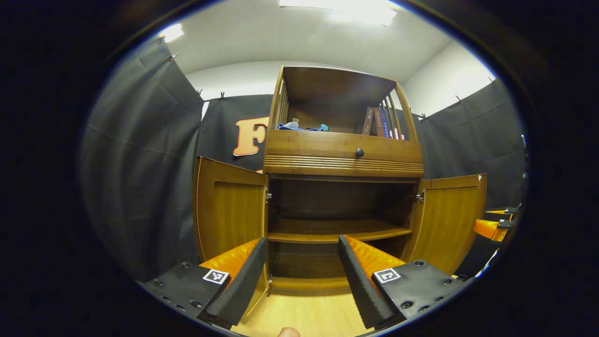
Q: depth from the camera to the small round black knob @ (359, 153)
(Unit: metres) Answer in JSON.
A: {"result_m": 0.406}
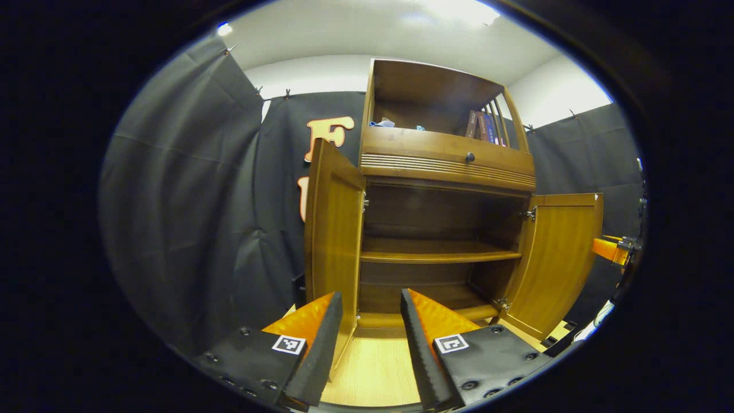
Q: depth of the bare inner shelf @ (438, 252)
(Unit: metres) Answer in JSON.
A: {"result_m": 0.516}
